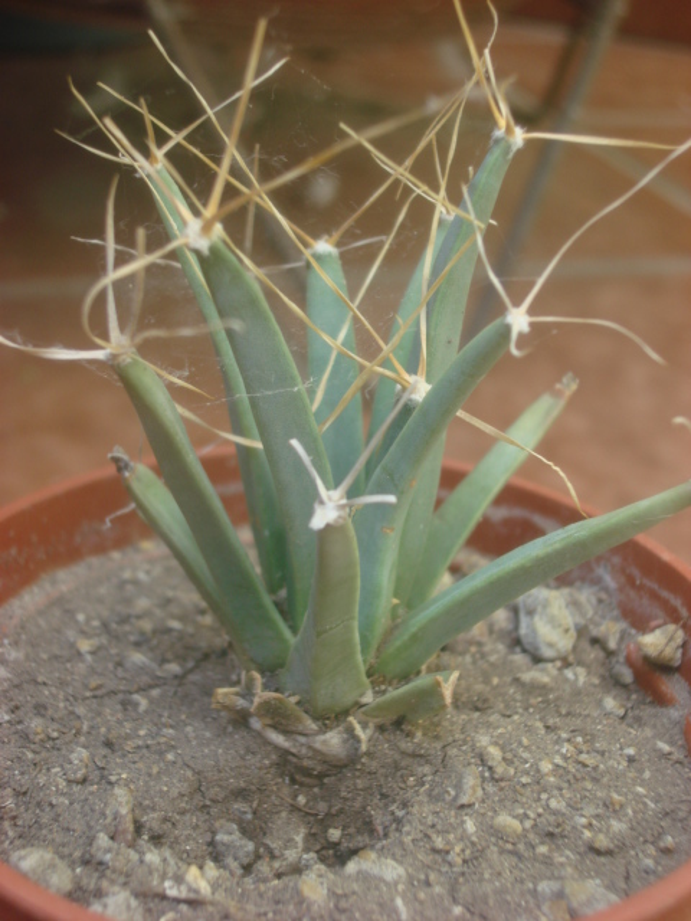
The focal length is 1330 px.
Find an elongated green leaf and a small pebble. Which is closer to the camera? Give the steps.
Elongated green leaf: pixel (446, 340), depth ≈ 24.7 cm
Small pebble: pixel (546, 625), depth ≈ 28.5 cm
Compare the depths: 24.7 < 28.5
Closer: elongated green leaf
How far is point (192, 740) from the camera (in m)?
0.255
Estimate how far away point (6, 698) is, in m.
0.264
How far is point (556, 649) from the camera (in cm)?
28.1
